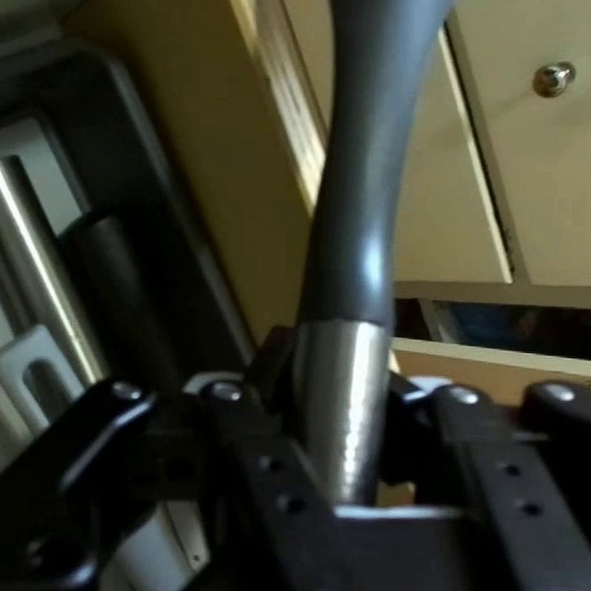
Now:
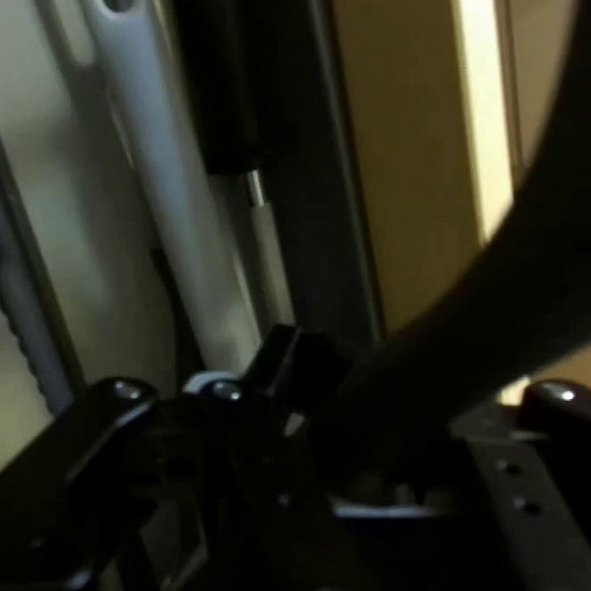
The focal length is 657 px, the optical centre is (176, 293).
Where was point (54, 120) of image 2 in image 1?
hidden
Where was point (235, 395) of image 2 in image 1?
on the gripper
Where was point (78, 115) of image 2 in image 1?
hidden
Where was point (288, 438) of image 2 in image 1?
on the gripper
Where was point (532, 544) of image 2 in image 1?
on the gripper
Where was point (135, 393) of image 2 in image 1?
on the gripper
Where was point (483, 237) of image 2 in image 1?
hidden
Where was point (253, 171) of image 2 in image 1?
hidden
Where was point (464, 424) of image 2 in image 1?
on the gripper
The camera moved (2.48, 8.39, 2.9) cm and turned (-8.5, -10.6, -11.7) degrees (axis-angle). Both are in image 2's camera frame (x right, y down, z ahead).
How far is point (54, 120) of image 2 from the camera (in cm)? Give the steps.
Match in image 1: hidden, so can't triangulate
Depth by eye ≈ 22.1 cm
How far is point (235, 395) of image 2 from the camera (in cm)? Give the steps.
Match in image 1: it moves with the camera, so can't triangulate
Depth by eye ≈ 12.6 cm
